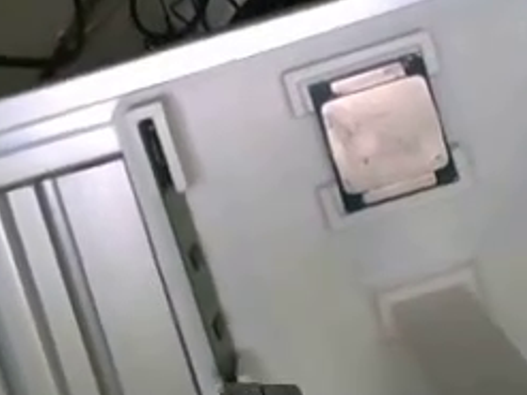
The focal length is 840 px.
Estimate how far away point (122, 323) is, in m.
0.354
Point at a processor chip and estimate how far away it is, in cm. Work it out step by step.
Location: (380, 116)
Edges: (364, 68), (402, 195)
Apparent span = sqrt((402 - 364)**2 + (195 - 68)**2) = 133 px
Real span ~ 5.1 cm
Depth = focal length * real span / apparent span = 840 * 5.1 / 133 = 32.2 cm
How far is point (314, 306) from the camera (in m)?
0.340
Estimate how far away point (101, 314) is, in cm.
35.4
